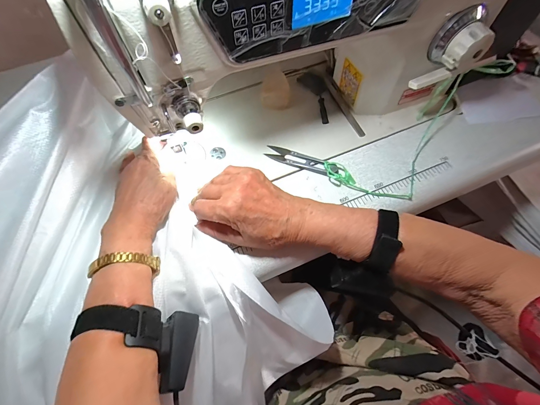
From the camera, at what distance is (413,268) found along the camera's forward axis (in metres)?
0.277

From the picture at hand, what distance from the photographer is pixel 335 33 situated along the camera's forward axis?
254 millimetres

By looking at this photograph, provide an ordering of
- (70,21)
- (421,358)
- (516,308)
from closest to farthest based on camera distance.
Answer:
(70,21)
(516,308)
(421,358)

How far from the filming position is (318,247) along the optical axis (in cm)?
30.0

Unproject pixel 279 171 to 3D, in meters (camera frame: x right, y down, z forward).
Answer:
(0.013, -0.041, 0.369)

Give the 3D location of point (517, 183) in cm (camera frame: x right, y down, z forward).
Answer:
(42.7, -3.2, 47.5)

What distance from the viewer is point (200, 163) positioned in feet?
1.241

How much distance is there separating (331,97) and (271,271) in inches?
10.50

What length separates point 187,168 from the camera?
0.371 m

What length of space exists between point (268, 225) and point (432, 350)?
309 mm

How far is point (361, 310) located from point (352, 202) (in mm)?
210

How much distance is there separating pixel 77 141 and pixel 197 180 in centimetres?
14.6

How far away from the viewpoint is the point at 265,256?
0.322m

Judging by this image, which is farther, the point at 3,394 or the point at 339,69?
the point at 339,69

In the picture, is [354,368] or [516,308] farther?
[354,368]

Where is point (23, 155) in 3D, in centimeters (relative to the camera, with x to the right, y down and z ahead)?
(-28.0, -5.3, 31.3)

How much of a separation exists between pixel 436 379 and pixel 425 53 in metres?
0.397

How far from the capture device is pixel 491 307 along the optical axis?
260 mm

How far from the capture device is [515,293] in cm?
23.6

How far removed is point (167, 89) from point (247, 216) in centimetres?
13.9

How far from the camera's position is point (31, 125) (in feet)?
1.047

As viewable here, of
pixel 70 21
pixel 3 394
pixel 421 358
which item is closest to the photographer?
pixel 70 21

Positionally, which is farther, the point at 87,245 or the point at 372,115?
the point at 372,115
